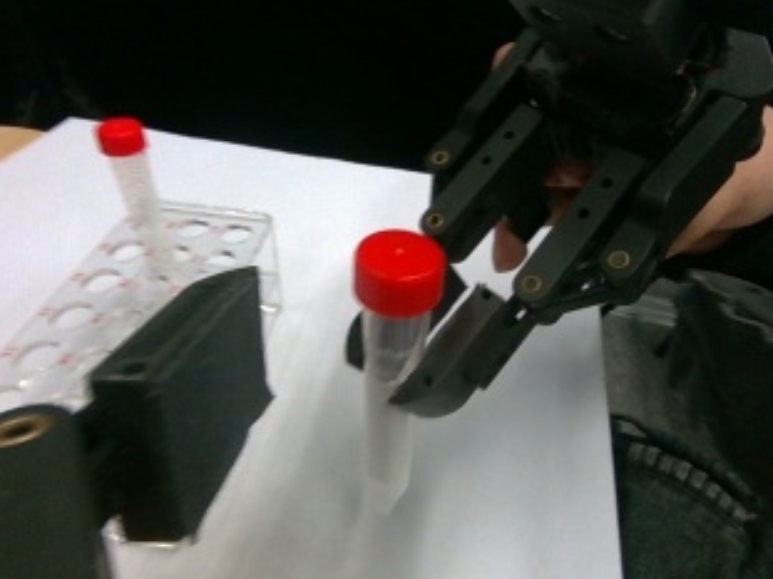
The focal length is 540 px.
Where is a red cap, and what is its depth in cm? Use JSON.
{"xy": [401, 262], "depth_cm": 12.2}
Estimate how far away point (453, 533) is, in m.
0.248
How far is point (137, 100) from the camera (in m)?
1.218
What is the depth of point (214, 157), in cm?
48.2
